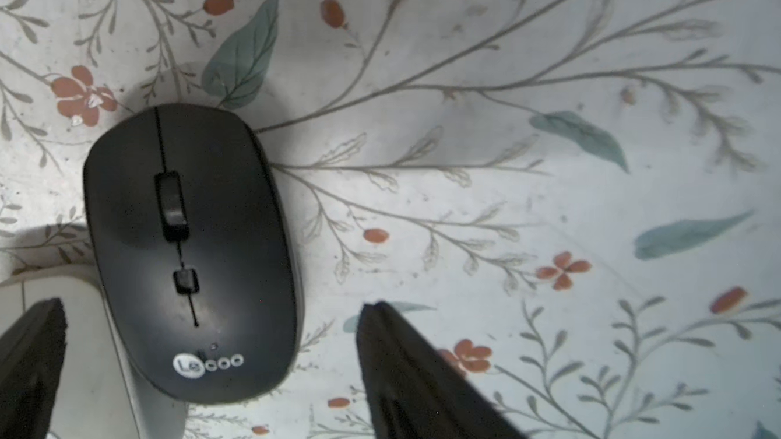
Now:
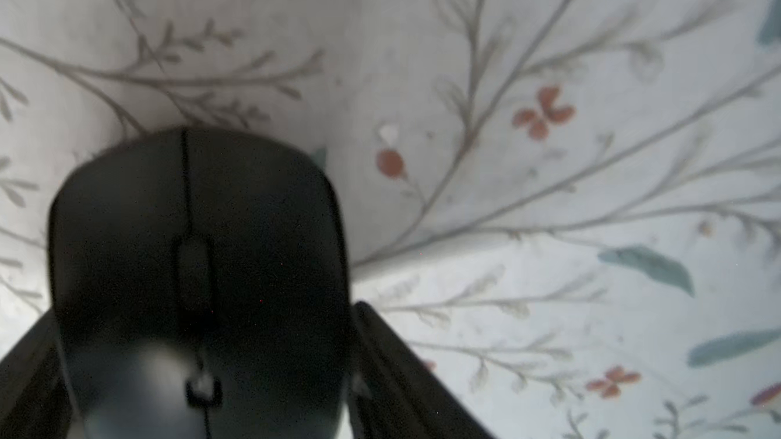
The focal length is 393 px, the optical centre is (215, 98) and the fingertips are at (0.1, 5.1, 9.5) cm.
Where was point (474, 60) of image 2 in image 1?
out of view
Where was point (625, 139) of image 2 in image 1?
out of view
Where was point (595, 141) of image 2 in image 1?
out of view
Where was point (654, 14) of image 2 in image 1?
out of view
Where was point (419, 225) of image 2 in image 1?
[362, 78]
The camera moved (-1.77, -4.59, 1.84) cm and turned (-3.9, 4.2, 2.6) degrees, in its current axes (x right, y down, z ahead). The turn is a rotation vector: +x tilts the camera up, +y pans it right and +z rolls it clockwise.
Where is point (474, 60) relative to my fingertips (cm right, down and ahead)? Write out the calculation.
Same point in image 1: out of view, so can't triangulate
Depth by eye ≈ 8.4 cm
Right of the camera = (x - centre x) · depth / focal length = (474 - 215) · 8.4 / 393 = 5.5 cm
Down from the camera = (y - centre y) · depth / focal length = (60 - 98) · 8.4 / 393 = -0.8 cm
Offset = (right, down, depth) - fingertips = (5.5, -0.8, 8.4) - (0.1, 5.1, 9.5) = (5.4, -5.9, -1.1) cm
Between the fingers? no
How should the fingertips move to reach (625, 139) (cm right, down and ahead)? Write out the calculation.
Same point in image 1: out of view, so can't triangulate
Depth by eye ≈ 9.2 cm
Right of the camera = (x - centre x) · depth / focal length = (625 - 215) · 9.2 / 393 = 9.6 cm
Down from the camera = (y - centre y) · depth / focal length = (139 - 98) · 9.2 / 393 = 1.0 cm
Offset = (right, down, depth) - fingertips = (9.6, 1.0, 9.2) - (0.1, 5.1, 9.5) = (9.5, -4.1, -0.3) cm
Between the fingers? no
